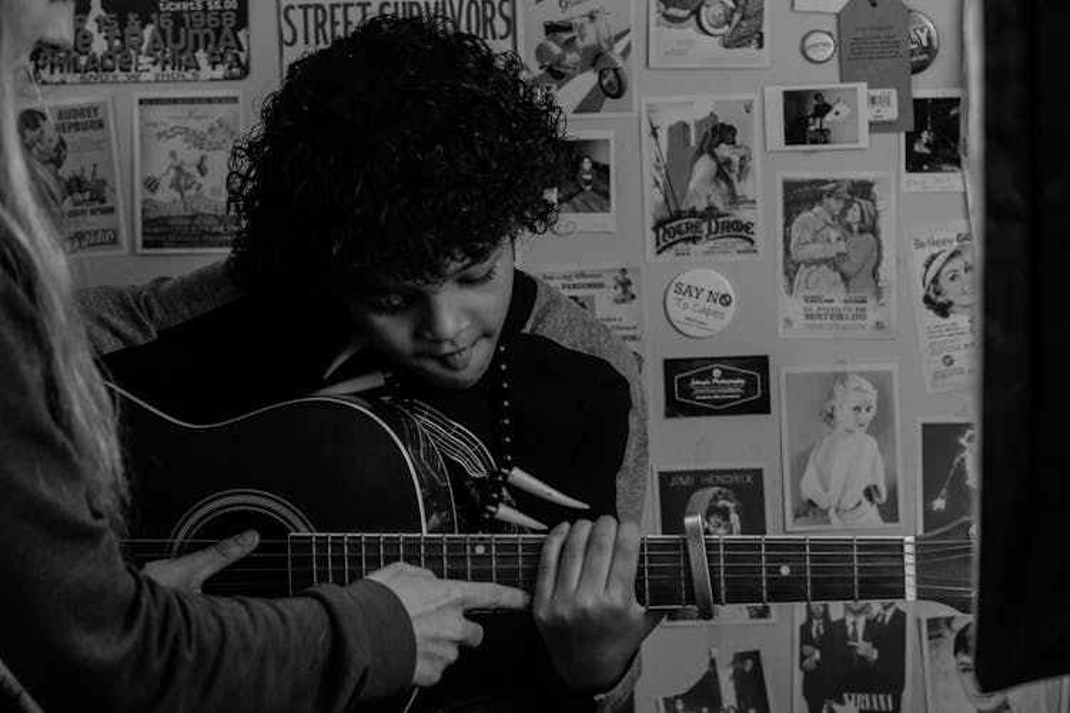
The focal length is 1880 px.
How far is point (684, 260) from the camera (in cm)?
166.0
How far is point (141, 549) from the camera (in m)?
1.425
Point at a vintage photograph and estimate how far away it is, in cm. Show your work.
Pixel: (841, 447)
Endpoints: (839, 365), (842, 529)
Span in pixels = sqrt((842 - 839)^2 + (529 - 365)^2) = 164 px
Actual span: about 14.6 cm
Depth = focal length * actual span / span in pixels = 1880 * 14.6 / 164 = 167.4 cm
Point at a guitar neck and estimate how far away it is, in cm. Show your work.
Pixel: (655, 563)
Endpoints: (287, 555), (912, 572)
Span in pixels = sqrt((912 - 287)^2 + (572 - 555)^2) = 625 px
Actual span: about 46.0 cm
Depth = focal length * actual span / span in pixels = 1880 * 46.0 / 625 = 138.4 cm
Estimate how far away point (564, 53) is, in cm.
164.6
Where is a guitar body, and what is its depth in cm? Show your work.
Pixel: (278, 479)
Endpoints: (133, 485), (444, 474)
Span in pixels = sqrt((444 - 133)^2 + (485 - 474)^2) = 311 px
Actual span: about 23.2 cm
Depth = focal length * actual span / span in pixels = 1880 * 23.2 / 311 = 140.2 cm
